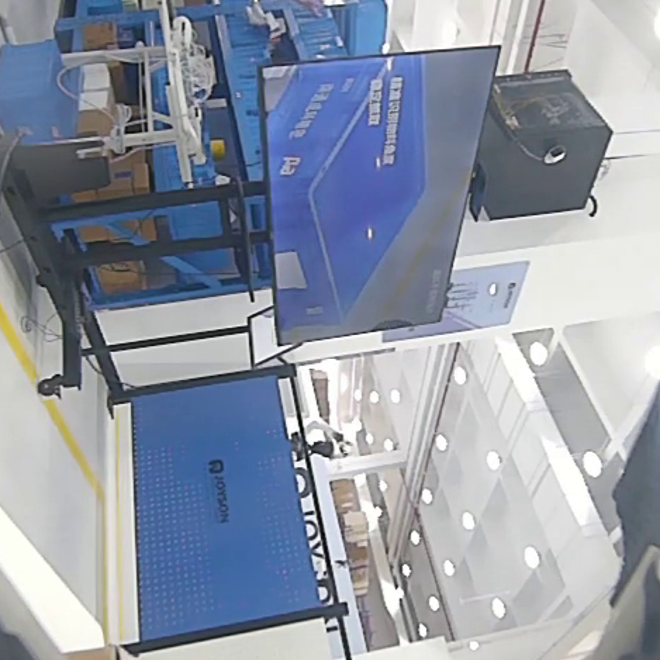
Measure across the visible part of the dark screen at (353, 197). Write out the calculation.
Real span ≈ 78.7 cm
Opposite edges: (270, 200), (469, 193)
Span in the image = √((469 − 270)² + (200 − 193)²) = 199 px
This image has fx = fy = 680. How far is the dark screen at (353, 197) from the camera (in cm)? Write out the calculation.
Distance = focal length × real span / span in the image = 680 × 78.7 / 199 = 268.9 cm
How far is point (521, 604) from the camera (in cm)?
663.4
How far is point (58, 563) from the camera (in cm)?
265.8
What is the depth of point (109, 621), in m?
3.173
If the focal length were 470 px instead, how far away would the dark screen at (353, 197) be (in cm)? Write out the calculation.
Distance = focal length × real span / span in the image = 470 × 78.7 / 199 = 185.9 cm
